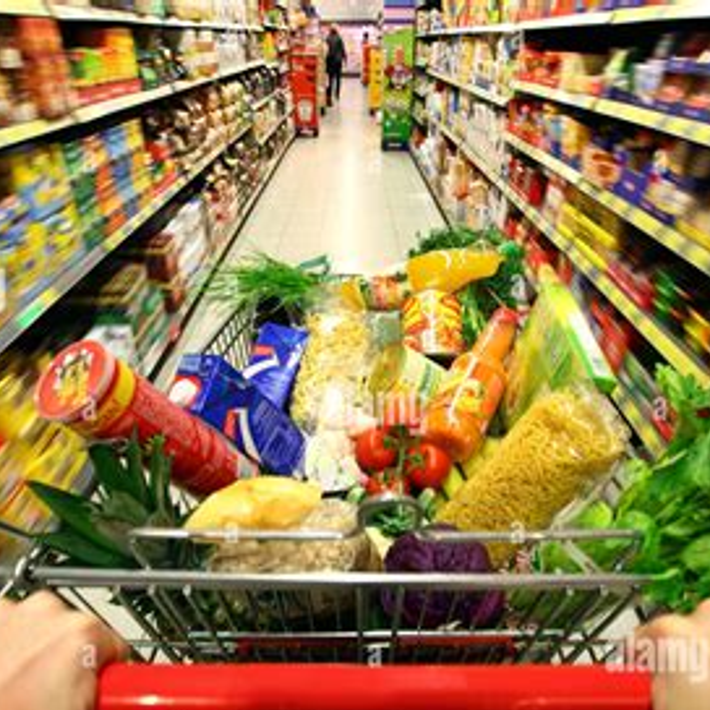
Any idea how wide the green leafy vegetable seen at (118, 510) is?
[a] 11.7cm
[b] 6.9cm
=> [a] 11.7cm
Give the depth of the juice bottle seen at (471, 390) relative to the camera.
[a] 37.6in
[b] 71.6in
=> [a] 37.6in
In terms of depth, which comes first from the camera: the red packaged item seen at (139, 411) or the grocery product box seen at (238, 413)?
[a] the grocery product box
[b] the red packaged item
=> [b] the red packaged item
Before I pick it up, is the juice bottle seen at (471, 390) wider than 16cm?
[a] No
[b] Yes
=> [a] No
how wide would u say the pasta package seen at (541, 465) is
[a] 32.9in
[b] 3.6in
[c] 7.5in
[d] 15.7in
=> [b] 3.6in
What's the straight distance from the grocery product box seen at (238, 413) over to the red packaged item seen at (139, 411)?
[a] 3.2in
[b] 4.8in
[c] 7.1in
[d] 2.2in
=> [c] 7.1in
